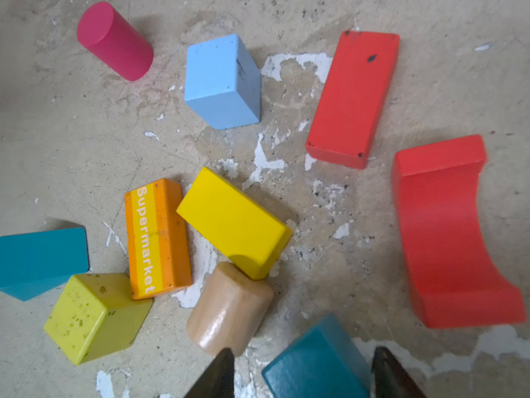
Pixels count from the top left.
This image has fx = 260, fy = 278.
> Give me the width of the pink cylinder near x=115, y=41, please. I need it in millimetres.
roughly 28mm
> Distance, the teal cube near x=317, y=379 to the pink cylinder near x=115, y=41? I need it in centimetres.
roughly 20.8cm
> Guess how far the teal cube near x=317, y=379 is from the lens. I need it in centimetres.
roughly 8.8cm
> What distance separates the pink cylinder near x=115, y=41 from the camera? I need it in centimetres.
roughly 15.9cm
